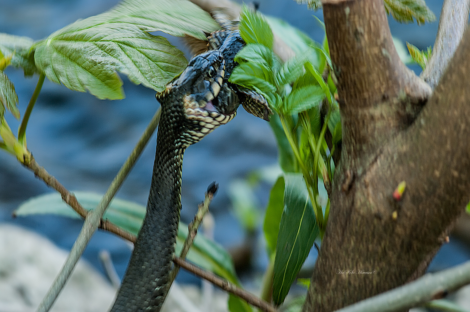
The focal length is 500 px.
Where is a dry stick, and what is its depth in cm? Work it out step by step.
Pixel: (73, 198)
Edges: (25, 161), (133, 241)
Apparent size = √((133 − 25)² + (241 − 161)²) = 134 px
Actual size ≈ 6.8 cm
Depth = focal length × actual size / apparent size = 500 × 6.8 / 134 = 25.4 cm
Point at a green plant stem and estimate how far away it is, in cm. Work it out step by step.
Pixel: (30, 109)
Edges: (18, 141), (43, 72)
Apparent size = √((43 − 18)² + (141 − 72)²) = 73 px
Actual size ≈ 3.6 cm
Depth = focal length × actual size / apparent size = 500 × 3.6 / 73 = 24.7 cm
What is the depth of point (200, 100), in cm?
27.5
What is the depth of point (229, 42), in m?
0.279
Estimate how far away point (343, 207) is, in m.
0.234
